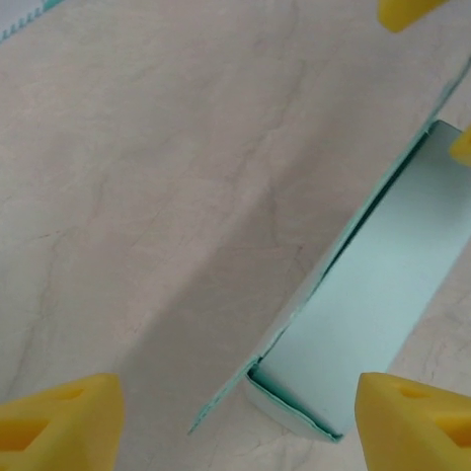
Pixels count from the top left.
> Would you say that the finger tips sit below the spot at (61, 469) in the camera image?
no
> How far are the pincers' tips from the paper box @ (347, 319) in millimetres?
approx 70 millimeters
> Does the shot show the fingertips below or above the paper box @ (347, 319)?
below
